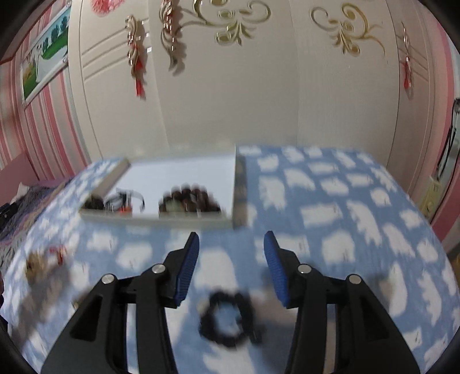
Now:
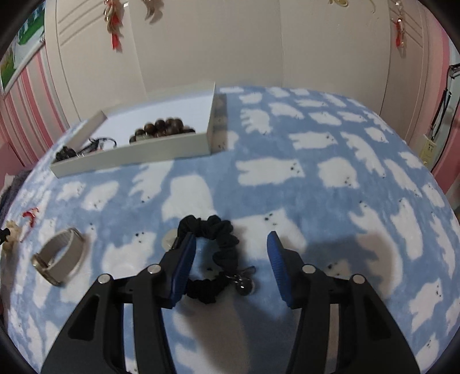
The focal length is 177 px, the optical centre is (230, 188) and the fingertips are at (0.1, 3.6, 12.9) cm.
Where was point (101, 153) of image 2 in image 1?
[133, 219]
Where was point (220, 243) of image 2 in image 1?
[241, 311]
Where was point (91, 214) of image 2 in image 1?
[127, 271]
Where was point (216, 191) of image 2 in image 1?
[238, 267]
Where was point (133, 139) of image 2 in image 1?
[163, 208]
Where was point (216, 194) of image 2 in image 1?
[238, 270]
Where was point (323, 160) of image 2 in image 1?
[328, 235]
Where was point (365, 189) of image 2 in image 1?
[360, 262]
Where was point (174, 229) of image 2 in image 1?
[206, 297]
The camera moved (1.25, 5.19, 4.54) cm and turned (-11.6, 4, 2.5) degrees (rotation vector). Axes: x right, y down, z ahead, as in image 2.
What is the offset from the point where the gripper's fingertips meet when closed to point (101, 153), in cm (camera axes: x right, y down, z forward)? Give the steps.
Same point in image 1: (133, 219)
Lens distortion: too large to triangulate
Depth ≈ 19.8 cm
Right of the camera ≈ -18.3 cm
Down from the camera ≈ -5.0 cm
Offset = (right, down, depth) - fingertips = (-18.3, -5.0, 19.8) - (0.1, 3.6, 12.9) = (-18.4, -8.6, 6.9) cm
Between the fingers? no
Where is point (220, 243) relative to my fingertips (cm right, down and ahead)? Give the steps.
Same point in image 1: (241, 311)
Lens distortion: too large to triangulate
Depth ≈ 12.4 cm
Right of the camera = (x - centre x) × depth / focal length = (220 - 230) × 12.4 / 177 = -0.7 cm
Down from the camera = (y - centre y) × depth / focal length = (243 - 188) × 12.4 / 177 = 3.9 cm
Offset = (right, down, depth) - fingertips = (-0.7, 3.9, 12.4) - (0.1, 3.6, 12.9) = (-0.8, 0.3, -0.5) cm
Between the fingers? yes
